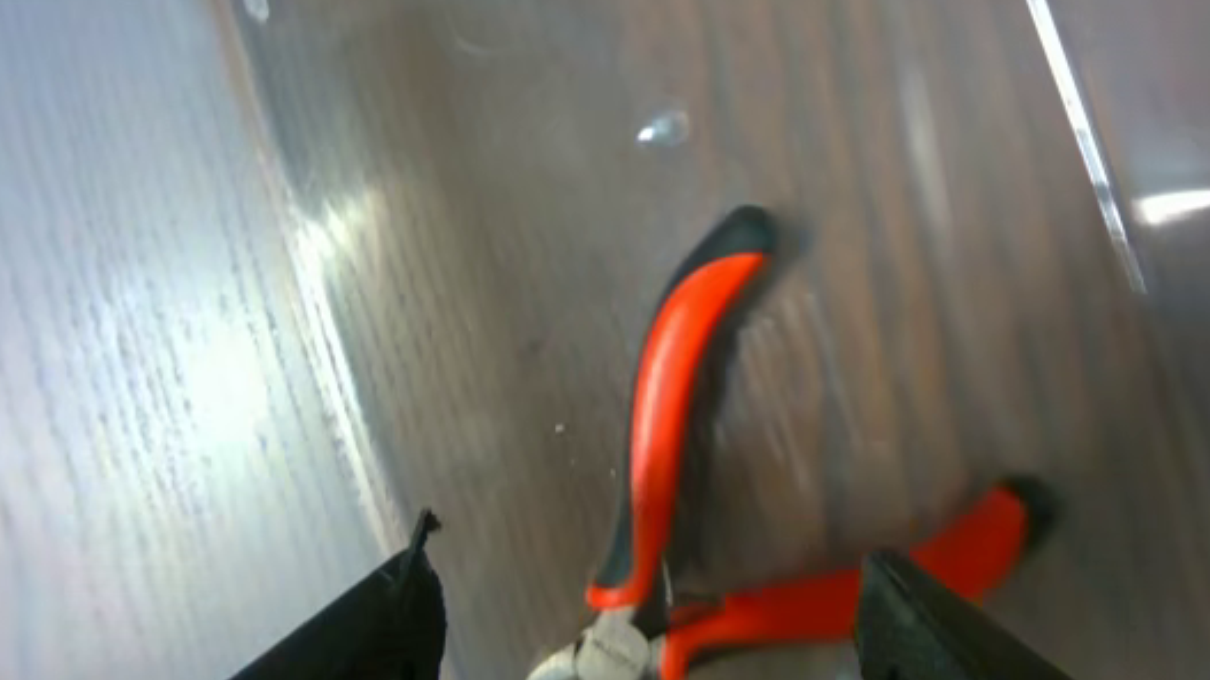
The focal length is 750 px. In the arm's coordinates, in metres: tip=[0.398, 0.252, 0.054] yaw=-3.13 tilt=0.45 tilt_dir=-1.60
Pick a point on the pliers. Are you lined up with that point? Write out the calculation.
Pliers: at (644, 639)
Where the gripper would land: (641, 518)
Offset right in the image: about 0.001 m
Offset up in the image: about -0.024 m
Image right, in the arm's axes = (cos(yaw), sin(yaw)) = (cos(-3.13), sin(-3.13)) = (-1.000, -0.012)
Image up, in the arm's axes = (-sin(yaw), cos(yaw)) = (0.012, -1.000)
Move = offset right * image right + offset up * image up = 0.001 * (-1.000, -0.012) + (-0.024) * (0.012, -1.000) = (-0.001, 0.024) m
New position = tip + move = (0.398, 0.252) + (-0.001, 0.024) = (0.397, 0.276) m
Distance to move = sqrt((-0.001)^2 + 0.024^2) = 0.024 m
Lined up (within 0.02 m)? 0.024 >= 0.02, so no
